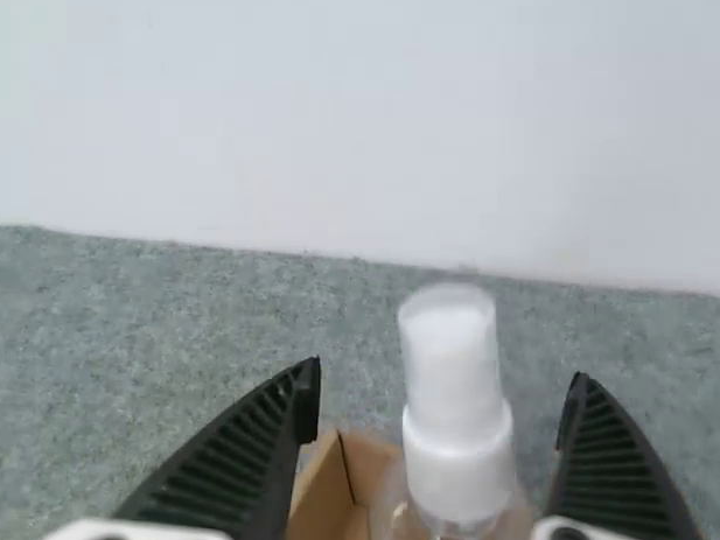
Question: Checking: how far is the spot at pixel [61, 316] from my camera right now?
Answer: Its depth is about 317 mm.

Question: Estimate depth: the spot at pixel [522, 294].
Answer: 315 mm or so.

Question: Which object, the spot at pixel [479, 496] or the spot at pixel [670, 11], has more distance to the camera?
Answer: The spot at pixel [670, 11], I'd say.

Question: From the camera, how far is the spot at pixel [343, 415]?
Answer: 259 mm.

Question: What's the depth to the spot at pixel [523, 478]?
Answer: 231 mm or so.

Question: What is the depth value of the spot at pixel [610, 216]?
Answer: That's 294 mm.

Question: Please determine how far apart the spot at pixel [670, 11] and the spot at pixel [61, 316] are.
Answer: approx 353 mm

